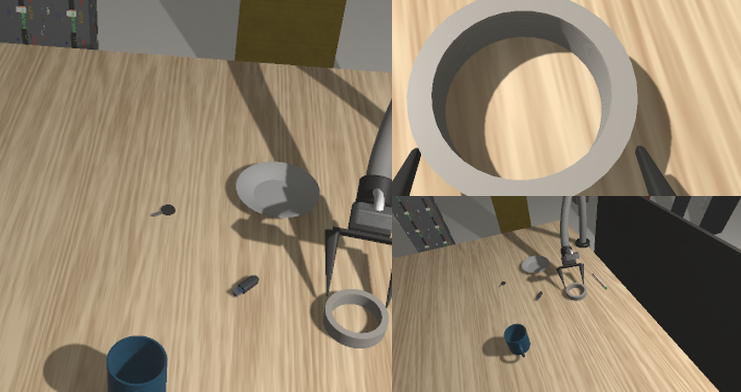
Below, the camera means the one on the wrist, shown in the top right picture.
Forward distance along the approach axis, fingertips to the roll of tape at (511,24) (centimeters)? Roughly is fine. ~6 centimeters.
